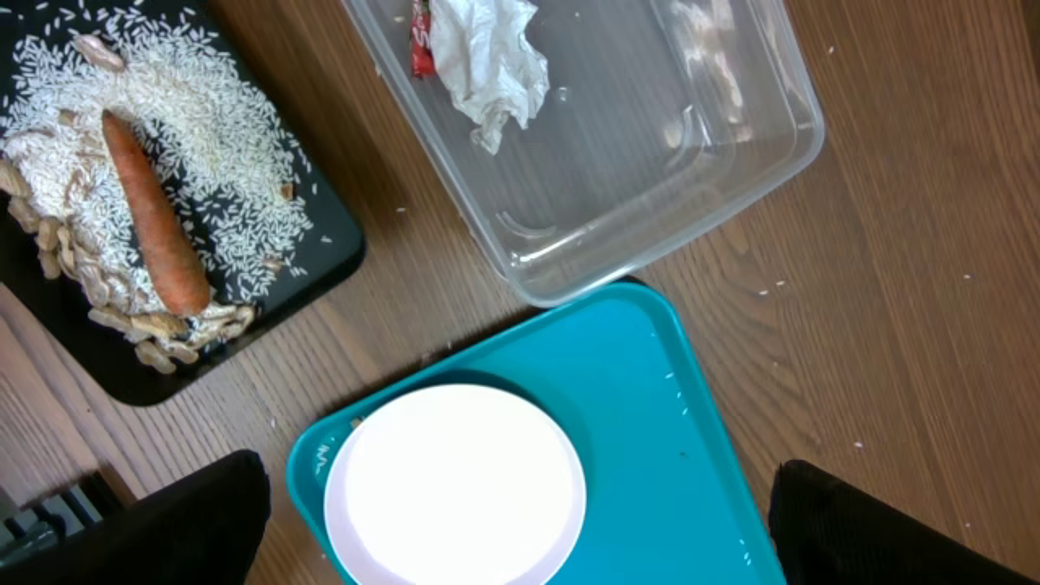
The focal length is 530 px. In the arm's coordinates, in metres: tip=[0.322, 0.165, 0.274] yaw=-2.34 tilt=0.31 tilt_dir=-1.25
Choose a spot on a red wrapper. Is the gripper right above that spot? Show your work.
Red wrapper: pixel (424, 70)
Spot straight below the gripper: (461, 272)
Offset right in the picture ~ -0.022 m
Offset up in the picture ~ 0.126 m
Picture right, in the arm's axes = (cos(yaw), sin(yaw)) = (cos(-2.34), sin(-2.34)) = (-0.696, -0.718)
Picture up, in the arm's axes = (-sin(yaw), cos(yaw)) = (0.718, -0.696)
Move = offset right * picture right + offset up * picture up = -0.022 * (-0.696, -0.718) + 0.126 * (0.718, -0.696) = (0.106, -0.072) m
Goal = tip + move = (0.322, 0.165) + (0.106, -0.072) = (0.428, 0.093) m
Distance to move = sqrt(0.106**2 + (-0.072)**2) = 0.128 m
Lined up (within 0.02 m)? 0.128 >= 0.02, so no
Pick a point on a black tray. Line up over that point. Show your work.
Black tray: pixel (135, 384)
Spot straight below the gripper: (461, 272)
Offset right in the picture ~ -0.210 m
Offset up in the picture ~ -0.070 m
Picture right, in the arm's axes = (cos(yaw), sin(yaw)) = (cos(-2.34), sin(-2.34)) = (-0.696, -0.718)
Picture up, in the arm's axes = (-sin(yaw), cos(yaw)) = (0.718, -0.696)
Move = offset right * picture right + offset up * picture up = -0.210 * (-0.696, -0.718) + (-0.070) * (0.718, -0.696) = (0.096, 0.200) m
Goal = tip + move = (0.322, 0.165) + (0.096, 0.200) = (0.418, 0.365) m
Distance to move = sqrt(0.096**2 + 0.200**2) = 0.222 m
Already lined up (within 0.02 m)? 0.222 >= 0.02, so no
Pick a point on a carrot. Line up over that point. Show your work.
Carrot: pixel (171, 259)
Spot straight below the gripper: (461, 272)
Offset right in the picture ~ -0.173 m
Offset up in the picture ~ 0.013 m
Picture right, in the arm's axes = (cos(yaw), sin(yaw)) = (cos(-2.34), sin(-2.34)) = (-0.696, -0.718)
Picture up, in the arm's axes = (-sin(yaw), cos(yaw)) = (0.718, -0.696)
Move = offset right * picture right + offset up * picture up = -0.173 * (-0.696, -0.718) + 0.013 * (0.718, -0.696) = (0.130, 0.115) m
Goal = tip + move = (0.322, 0.165) + (0.130, 0.115) = (0.452, 0.280) m
Distance to move = sqrt(0.130**2 + 0.115**2) = 0.174 m
Already lined up (within 0.02 m)? 0.174 >= 0.02, so no
